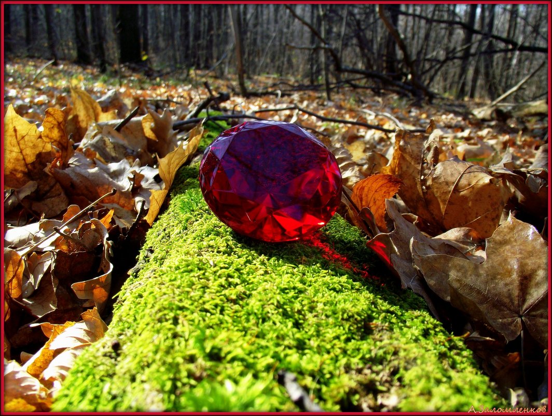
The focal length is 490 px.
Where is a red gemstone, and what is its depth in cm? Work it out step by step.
Location: (271, 181)
Opposite edges: (200, 164), (341, 198)
Apparent span = √((341 − 200)² + (198 − 164)²) = 145 px
True span ≈ 6.6 cm
Distance from the camera = focal length × true span ÷ apparent span = 490 × 6.6 ÷ 145 = 22.3 cm
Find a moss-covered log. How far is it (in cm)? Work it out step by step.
Location: (265, 327)
Opposite edges: (113, 318), (471, 354)
Apparent span = √((471 − 113)² + (354 − 318)²) = 360 px
True span ≈ 13.1 cm
Distance from the camera = focal length × true span ÷ apparent span = 490 × 13.1 ÷ 360 = 17.8 cm
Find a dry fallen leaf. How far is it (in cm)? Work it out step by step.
Location: (497, 281)
Opposite edges: (412, 256), (547, 295)
Apparent span = √((547 − 412)² + (295 − 256)²) = 141 px
True span ≈ 6.2 cm
Distance from the camera = focal length × true span ÷ apparent span = 490 × 6.2 ÷ 141 = 21.5 cm
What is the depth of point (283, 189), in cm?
22.0
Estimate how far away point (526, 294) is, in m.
0.213
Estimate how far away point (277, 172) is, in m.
0.221
